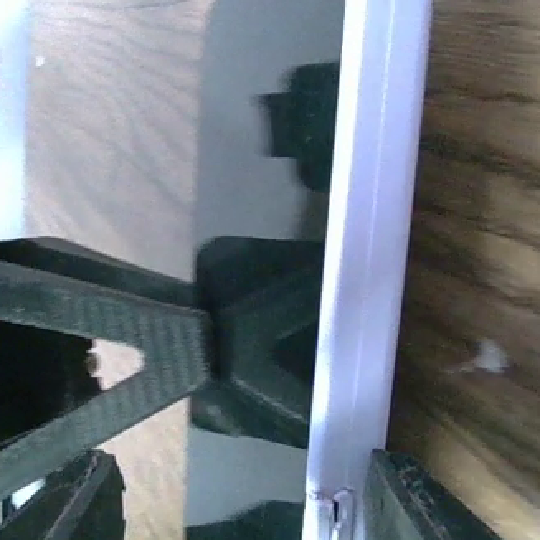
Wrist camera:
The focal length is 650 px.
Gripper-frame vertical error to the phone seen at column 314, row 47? Offset is 5.9 cm up.
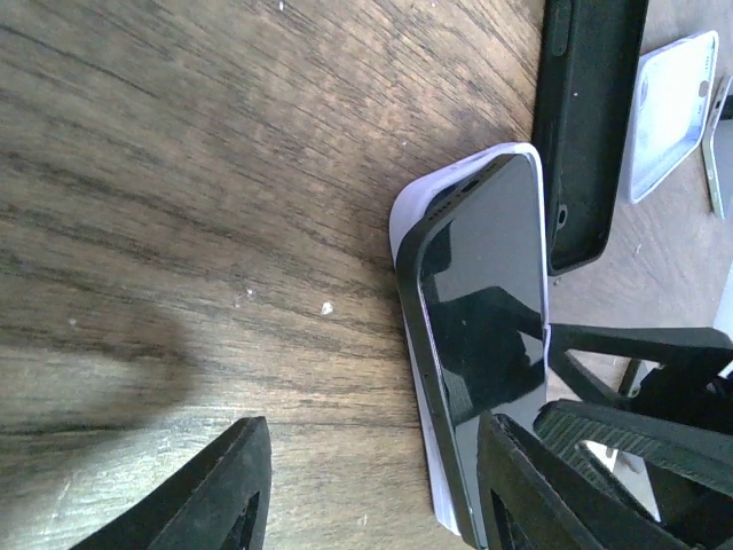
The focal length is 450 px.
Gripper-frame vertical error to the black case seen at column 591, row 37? Offset is 8.5 cm up.
